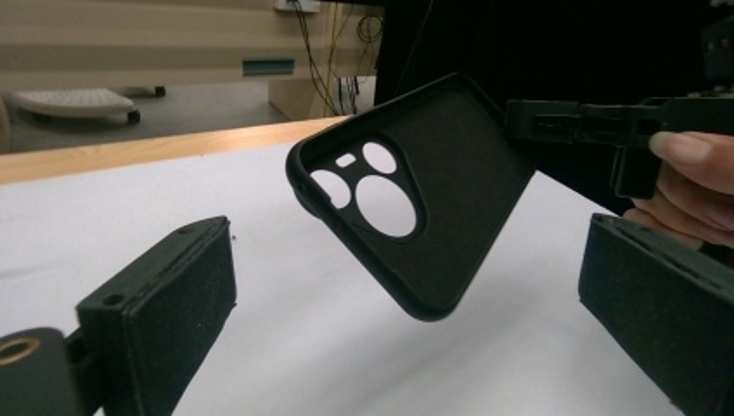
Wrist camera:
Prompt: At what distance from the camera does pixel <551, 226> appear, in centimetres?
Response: 41.1 centimetres

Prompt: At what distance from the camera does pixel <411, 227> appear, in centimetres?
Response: 37.0 centimetres

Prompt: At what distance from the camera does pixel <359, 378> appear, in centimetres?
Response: 23.5 centimetres

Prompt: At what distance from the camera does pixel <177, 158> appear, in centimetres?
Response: 44.0 centimetres

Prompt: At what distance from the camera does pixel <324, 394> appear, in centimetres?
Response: 22.3 centimetres

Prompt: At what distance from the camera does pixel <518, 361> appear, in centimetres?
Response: 26.4 centimetres

